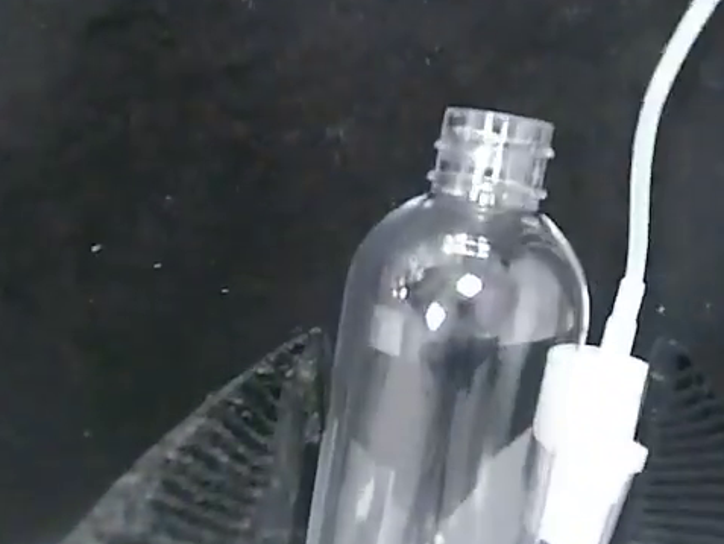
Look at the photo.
Operator: Estimate how far from the lens the spot at (662,177) is. Answer in m.
Robot: 0.127 meters
Operator: From the viewpoint of this shot, is the spot at (711,167) under 0.23 meters away? Write 1 for yes and 0 for no.
Robot: 1
Operator: Need the closer of the spot at (674,354) and the spot at (62,294) to the camera.
Robot: The spot at (674,354)
Operator: Find the distance between the spot at (556,148) and the camera. Answer in m.
Robot: 0.127 meters
Operator: What depth does the camera see the spot at (226,196) at? Answer in m.
Robot: 0.135 meters
Operator: Tell me the distance from the viewpoint to the spot at (349,173). Answer in m.
Robot: 0.133 meters
